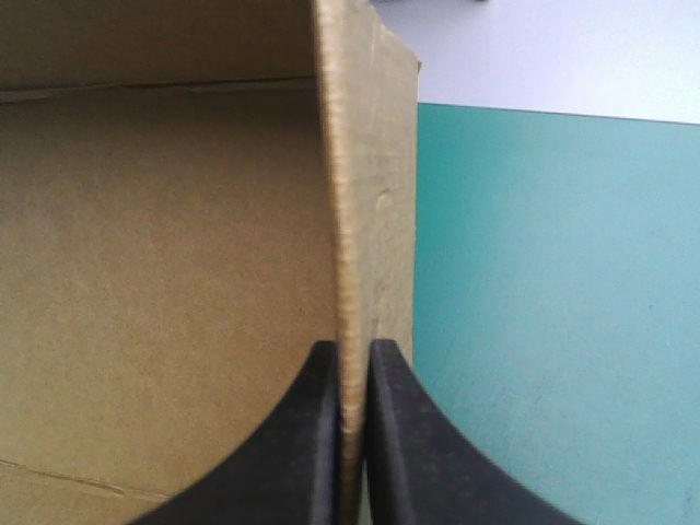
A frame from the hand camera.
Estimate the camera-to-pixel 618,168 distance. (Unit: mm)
Around 537mm
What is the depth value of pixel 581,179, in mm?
Around 542mm
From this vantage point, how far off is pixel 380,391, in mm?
Around 95mm
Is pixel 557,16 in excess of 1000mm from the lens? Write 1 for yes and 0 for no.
0
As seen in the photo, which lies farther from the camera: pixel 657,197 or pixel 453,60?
Pixel 453,60
